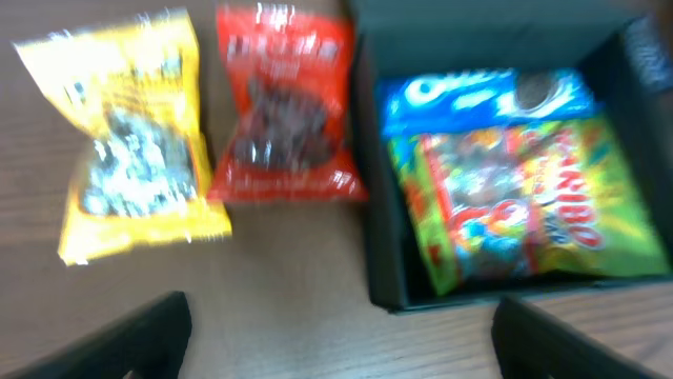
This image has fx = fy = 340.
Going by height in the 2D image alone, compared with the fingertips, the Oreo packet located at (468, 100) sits higher.
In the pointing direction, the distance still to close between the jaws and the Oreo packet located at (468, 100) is 200 mm.
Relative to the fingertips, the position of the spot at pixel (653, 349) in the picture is lower.
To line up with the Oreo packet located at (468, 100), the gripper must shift right.
